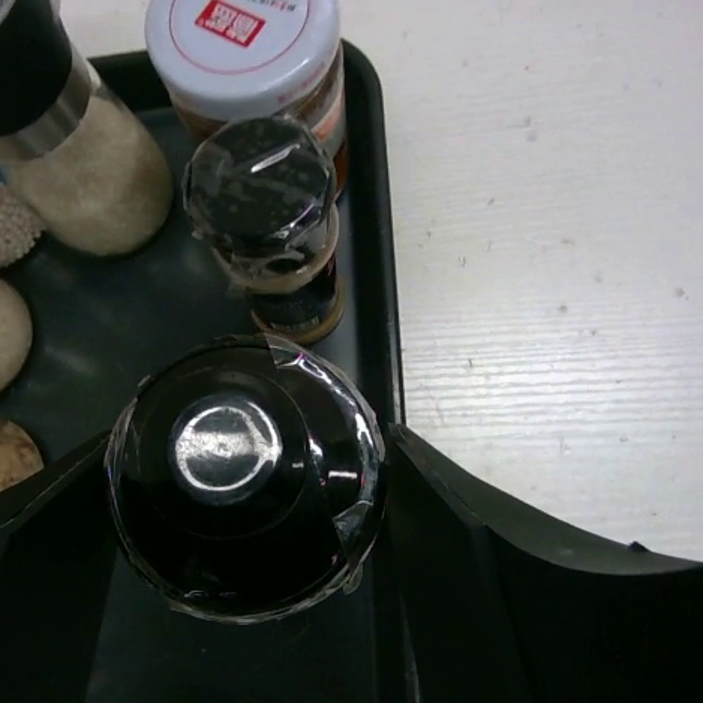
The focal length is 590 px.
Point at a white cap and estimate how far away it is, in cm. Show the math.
Location: (231, 59)
Edge pixels: (152, 60), (332, 60)
Span in the image = 332 - 152 = 180 px
Physical span ~ 5.6 cm
Depth = focal length * physical span / span in the image = 590 * 5.6 / 180 = 18.4 cm
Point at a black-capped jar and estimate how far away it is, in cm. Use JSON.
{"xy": [245, 460], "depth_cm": 10.3}
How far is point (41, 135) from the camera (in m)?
0.19
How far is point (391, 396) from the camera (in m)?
0.22
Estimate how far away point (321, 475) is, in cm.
10.8
